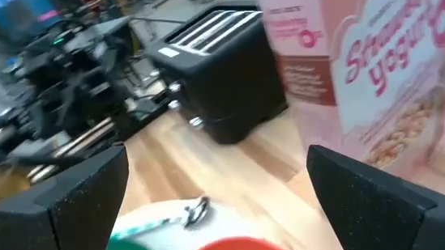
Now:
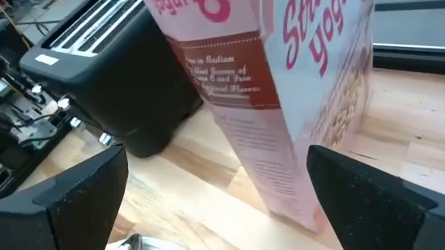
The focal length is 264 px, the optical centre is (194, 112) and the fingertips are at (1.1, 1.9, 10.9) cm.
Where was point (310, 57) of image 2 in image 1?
[368, 79]
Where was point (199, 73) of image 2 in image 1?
[289, 75]
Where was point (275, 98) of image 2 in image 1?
[333, 99]
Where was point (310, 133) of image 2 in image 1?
[359, 136]
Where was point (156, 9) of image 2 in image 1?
[274, 35]
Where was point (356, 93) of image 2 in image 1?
[419, 122]
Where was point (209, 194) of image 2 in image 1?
[270, 184]
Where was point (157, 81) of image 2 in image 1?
[250, 83]
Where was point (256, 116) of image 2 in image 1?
[320, 110]
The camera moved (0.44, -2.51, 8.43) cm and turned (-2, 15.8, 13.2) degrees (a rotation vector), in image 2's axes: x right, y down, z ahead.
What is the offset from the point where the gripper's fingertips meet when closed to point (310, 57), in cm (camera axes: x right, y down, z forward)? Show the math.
Same point in image 1: (368, 79)
Lens distortion: small
Corrected for the turn = (368, 79) rotated by (2, -15.8, -13.2) degrees = (268, 47)
Disparity in x = 268 − 310 = -42 px
Pixels from centre = 268 − 194 = 74 px
Depth = (focal length × move right − pixels from centre × move ahead) ÷ disparity = (264 × 0.44 − 74 × 8.43) ÷ (-42) = (116.16 − 623.82) ÷ (-42) = -507.66 ÷ (-42) = 12.1 cm
Right of the camera = (x − centre x) × depth ÷ focal length = (310 − 194) × 12.1 ÷ 264 = 5.3 cm
Down from the camera = (y − centre y) × depth ÷ focal length = (57 − 112) × 12.1 ÷ 264 = -2.5 cm
From the fingertips = (right, down, depth) − fingertips = (5.3, -2.5, 12.1) − (1.1, 1.9, 10.9) = (4.2, -4.4, 1.2) cm
If I closed now, would that point be between the fingertips? no
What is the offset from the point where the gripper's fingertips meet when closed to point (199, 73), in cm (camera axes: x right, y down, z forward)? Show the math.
Same point in image 1: (289, 75)
Lens distortion: small
Corrected for the turn = (289, 75) rotated by (2, -15.8, -13.2) degrees = (202, 56)
Disparity in y = 56 − 73 = -17 px
Pixels from centre = 56 − 112 = -56 px
Depth = (focal length × move down − pixels from centre × move ahead) ÷ disparity = (264 × (-2.51) − (-56) × 8.43) ÷ (-17) = (-662.64 − (-472.08)) ÷ (-17) = -190.56 ÷ (-17) = 11.2 cm
Right of the camera = (x − centre x) × depth ÷ focal length = (199 − 194) × 11.2 ÷ 264 = 0.2 cm
Down from the camera = (y − centre y) × depth ÷ focal length = (73 − 112) × 11.2 ÷ 264 = -1.7 cm
From the fingertips = (right, down, depth) − fingertips = (0.2, -1.7, 11.2) − (1.1, 1.9, 10.9) = (-0.9, -3.6, 0.3) cm
If I closed now, would that point be between the fingertips? no
